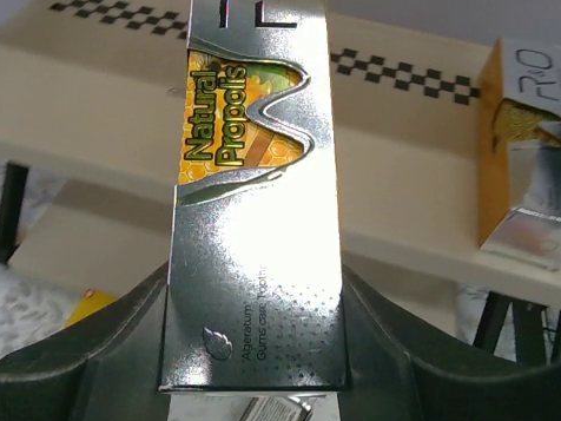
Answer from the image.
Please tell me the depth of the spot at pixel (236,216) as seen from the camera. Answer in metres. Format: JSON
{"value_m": 0.128}
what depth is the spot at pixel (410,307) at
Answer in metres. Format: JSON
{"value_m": 0.487}
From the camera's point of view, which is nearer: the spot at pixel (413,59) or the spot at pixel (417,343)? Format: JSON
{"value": "spot at pixel (417,343)"}
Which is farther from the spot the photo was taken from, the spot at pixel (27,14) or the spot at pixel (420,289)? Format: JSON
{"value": "spot at pixel (420,289)"}
